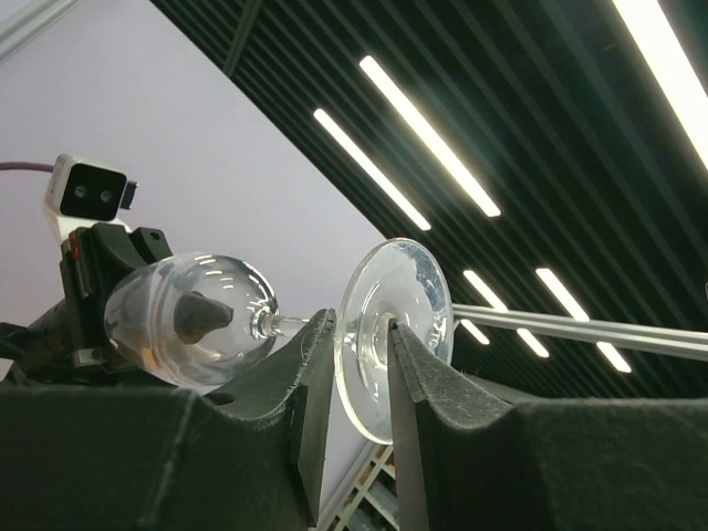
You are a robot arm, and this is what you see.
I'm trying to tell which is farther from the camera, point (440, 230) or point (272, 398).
point (440, 230)

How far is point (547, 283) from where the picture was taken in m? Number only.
3.10

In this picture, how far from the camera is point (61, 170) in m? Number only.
0.29

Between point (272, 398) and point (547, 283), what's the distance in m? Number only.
3.31

